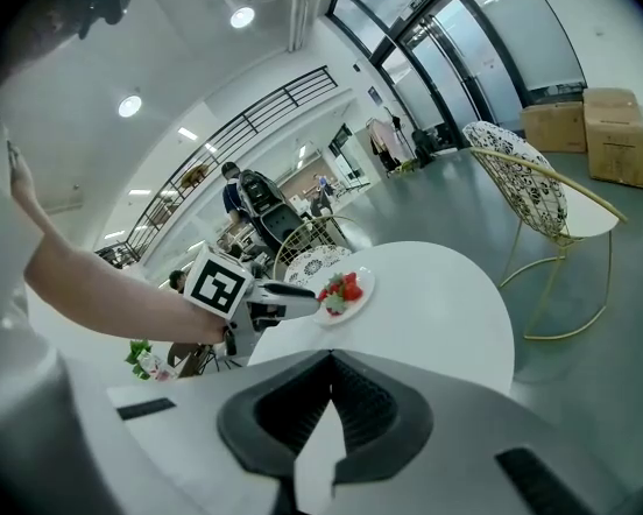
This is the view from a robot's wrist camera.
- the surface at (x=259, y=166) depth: 440 centimeters
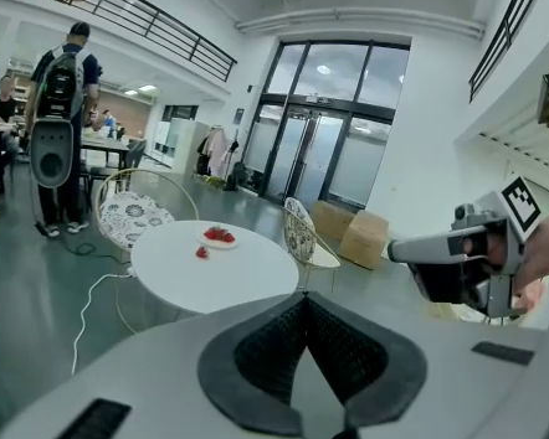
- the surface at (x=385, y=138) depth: 307 centimeters
